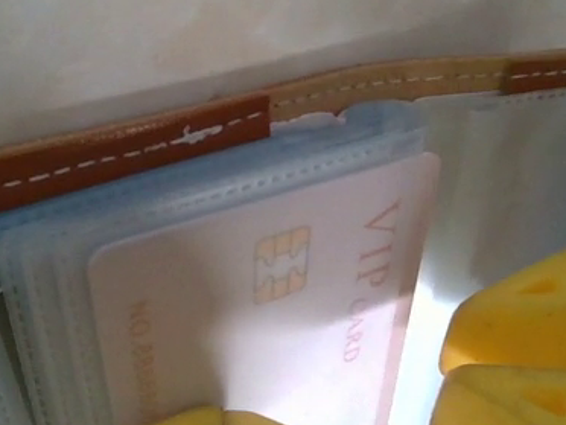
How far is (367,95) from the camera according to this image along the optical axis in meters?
0.089

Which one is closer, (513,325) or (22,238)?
(22,238)

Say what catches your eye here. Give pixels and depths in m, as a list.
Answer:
- whitish credit card (259, 308): 0.087 m

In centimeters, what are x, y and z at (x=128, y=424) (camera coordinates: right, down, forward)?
(-2.2, 3.0, 8.4)

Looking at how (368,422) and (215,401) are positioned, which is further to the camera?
(368,422)

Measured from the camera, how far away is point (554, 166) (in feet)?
0.372

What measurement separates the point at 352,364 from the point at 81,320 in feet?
0.162

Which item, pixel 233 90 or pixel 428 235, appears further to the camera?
pixel 428 235

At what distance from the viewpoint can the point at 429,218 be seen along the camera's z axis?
0.095 m

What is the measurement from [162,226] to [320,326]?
0.112 feet

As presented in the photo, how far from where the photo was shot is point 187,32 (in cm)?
7.3

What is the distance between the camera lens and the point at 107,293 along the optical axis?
2.84 inches

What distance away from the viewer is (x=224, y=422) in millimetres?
84

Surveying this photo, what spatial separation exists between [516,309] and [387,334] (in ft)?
0.068

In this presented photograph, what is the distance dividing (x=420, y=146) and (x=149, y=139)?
38mm

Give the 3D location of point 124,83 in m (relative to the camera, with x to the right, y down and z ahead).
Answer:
(-0.019, -0.016, 0.071)

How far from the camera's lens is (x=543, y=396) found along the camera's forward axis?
0.257ft

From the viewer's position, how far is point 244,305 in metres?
0.085
